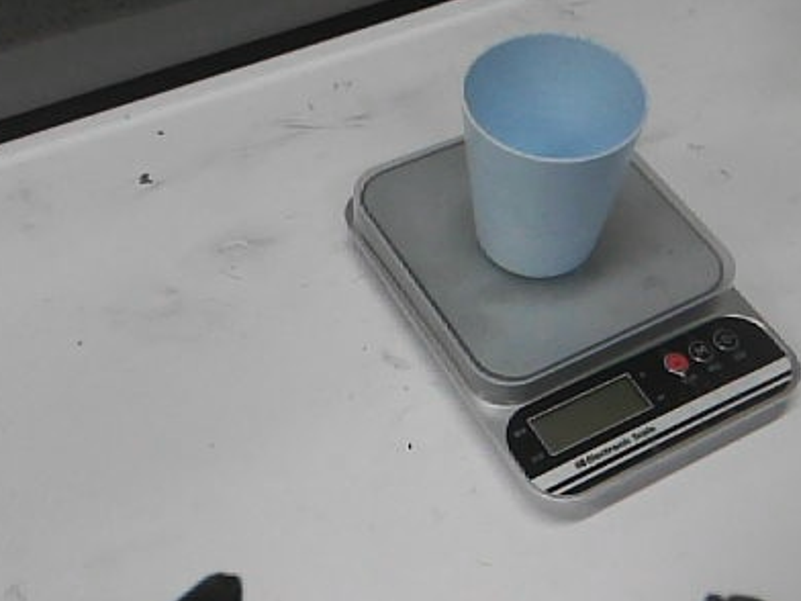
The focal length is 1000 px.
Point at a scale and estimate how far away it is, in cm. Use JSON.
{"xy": [603, 377], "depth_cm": 45.0}
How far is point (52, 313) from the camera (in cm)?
48.0
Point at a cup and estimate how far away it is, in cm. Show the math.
Position in the image: (554, 101)
Opposite edges: (555, 35), (555, 274)
Span in the image = 274 − 35 = 239 px
Real span ≈ 9.9 cm
Depth = focal length × real span ÷ span in the image = 1000 × 9.9 ÷ 239 = 41.4 cm
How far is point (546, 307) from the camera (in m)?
0.451
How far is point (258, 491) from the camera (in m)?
0.433
